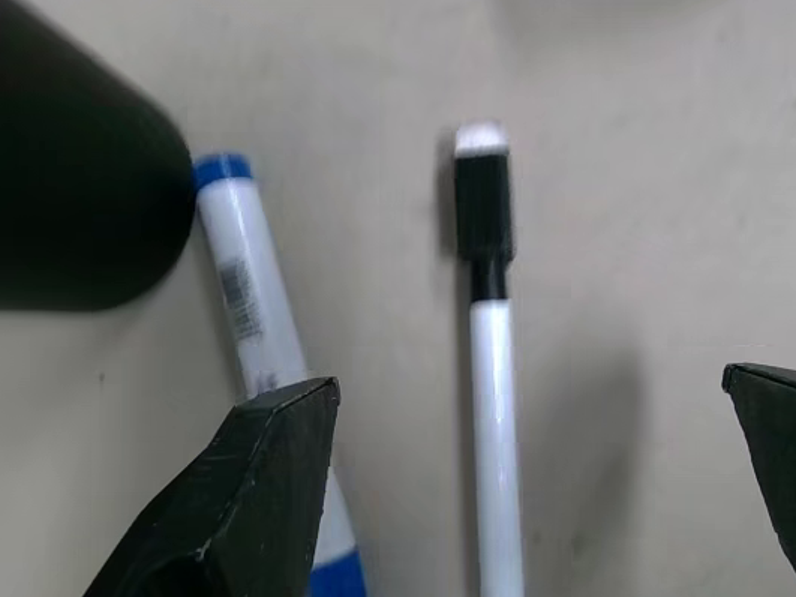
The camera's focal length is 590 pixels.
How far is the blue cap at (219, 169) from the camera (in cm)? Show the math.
Physical size ≈ 1.3 cm
Edge pixels: (193, 175), (247, 163)
Size in the image = √((247 - 193)² + (175 - 163)²) = 55 px
Depth = focal length · physical size / size in the image = 590 · 1.3 / 55 = 13.9 cm
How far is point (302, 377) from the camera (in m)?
0.13
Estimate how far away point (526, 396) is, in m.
0.14
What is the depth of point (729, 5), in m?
0.14
